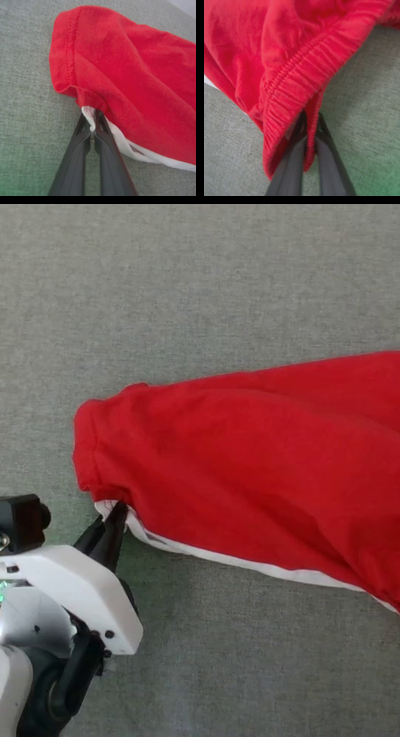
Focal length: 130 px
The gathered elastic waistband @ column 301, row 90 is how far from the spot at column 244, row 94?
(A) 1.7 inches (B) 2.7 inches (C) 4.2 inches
A
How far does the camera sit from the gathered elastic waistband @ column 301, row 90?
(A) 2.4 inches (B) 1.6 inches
A
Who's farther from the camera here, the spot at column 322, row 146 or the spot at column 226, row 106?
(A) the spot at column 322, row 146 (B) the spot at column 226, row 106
B
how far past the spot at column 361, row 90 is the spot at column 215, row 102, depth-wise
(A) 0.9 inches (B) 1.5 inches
B
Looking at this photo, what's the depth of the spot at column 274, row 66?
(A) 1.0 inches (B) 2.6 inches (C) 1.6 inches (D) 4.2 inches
B
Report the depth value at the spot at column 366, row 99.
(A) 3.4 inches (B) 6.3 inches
A
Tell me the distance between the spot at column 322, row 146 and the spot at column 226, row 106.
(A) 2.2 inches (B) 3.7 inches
B
